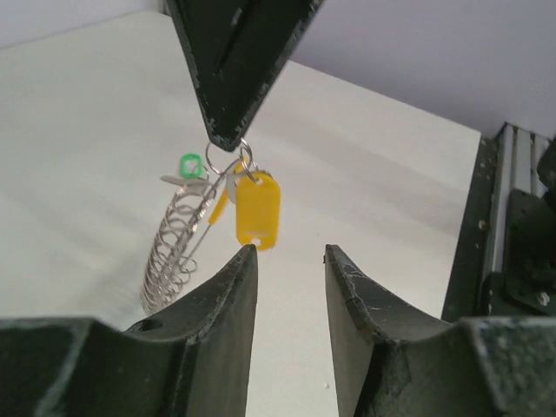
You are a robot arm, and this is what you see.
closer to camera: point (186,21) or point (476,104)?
point (186,21)
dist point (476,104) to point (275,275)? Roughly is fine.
53 cm
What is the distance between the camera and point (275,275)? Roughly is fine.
34 cm
